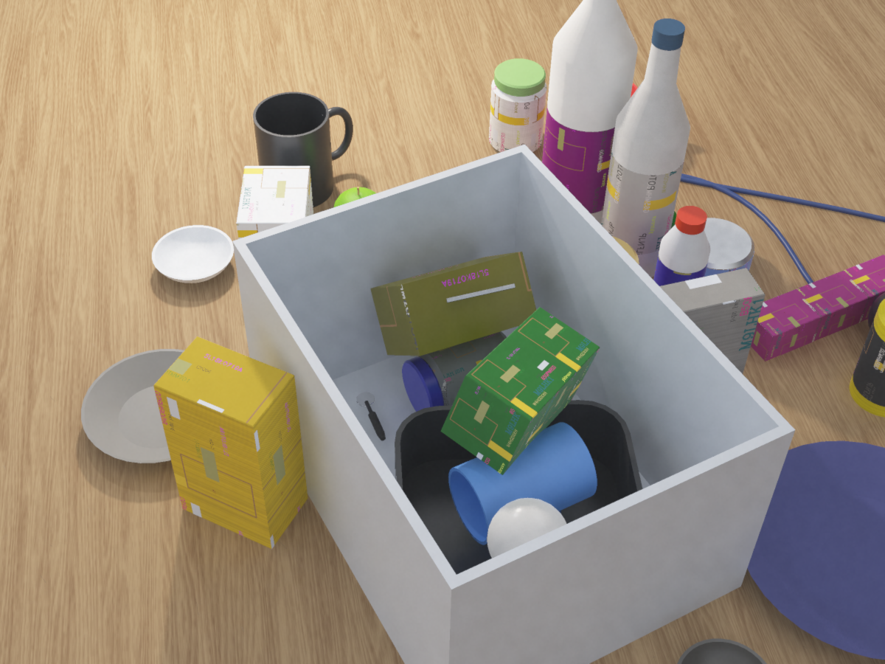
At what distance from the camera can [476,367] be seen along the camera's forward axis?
1.023 metres

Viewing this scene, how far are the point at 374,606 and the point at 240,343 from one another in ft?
1.164

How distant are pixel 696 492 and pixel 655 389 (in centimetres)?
18.5

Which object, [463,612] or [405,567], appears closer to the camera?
[463,612]

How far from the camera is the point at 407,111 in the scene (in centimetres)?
158.4

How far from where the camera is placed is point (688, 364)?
103.0 centimetres

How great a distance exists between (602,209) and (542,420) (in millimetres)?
411

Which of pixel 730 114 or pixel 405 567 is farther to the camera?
pixel 730 114

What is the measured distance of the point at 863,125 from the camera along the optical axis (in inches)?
62.06

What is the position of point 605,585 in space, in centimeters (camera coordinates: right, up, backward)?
(12.6, -19.7, -95.4)

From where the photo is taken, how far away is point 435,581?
866 mm

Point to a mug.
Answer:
[303,147]

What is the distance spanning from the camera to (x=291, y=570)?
1102 millimetres

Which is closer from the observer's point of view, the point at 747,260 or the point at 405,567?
the point at 405,567

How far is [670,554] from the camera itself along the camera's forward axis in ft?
3.202

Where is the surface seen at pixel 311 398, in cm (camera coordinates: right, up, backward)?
(-10.8, -5.4, -101.3)

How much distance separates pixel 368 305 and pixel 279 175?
23.9cm

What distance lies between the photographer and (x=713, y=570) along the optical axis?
41.02 inches
